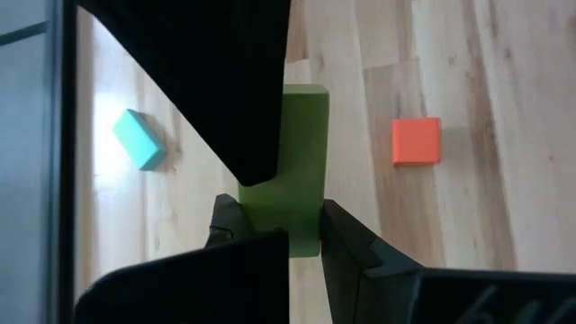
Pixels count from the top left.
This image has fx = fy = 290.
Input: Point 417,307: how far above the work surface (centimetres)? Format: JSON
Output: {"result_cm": 19.2}
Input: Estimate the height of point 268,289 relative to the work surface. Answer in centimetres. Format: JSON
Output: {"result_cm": 18.0}
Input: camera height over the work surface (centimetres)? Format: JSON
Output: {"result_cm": 23.4}
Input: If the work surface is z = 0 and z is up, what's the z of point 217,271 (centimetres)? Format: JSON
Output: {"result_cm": 19.3}
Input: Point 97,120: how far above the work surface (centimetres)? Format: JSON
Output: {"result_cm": 0.0}
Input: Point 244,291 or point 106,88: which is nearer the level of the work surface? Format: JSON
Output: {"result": "point 106,88"}
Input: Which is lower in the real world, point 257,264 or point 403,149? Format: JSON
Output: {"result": "point 403,149"}
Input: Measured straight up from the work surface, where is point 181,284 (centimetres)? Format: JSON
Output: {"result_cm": 19.8}
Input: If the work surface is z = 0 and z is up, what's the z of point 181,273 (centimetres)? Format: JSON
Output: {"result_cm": 19.8}
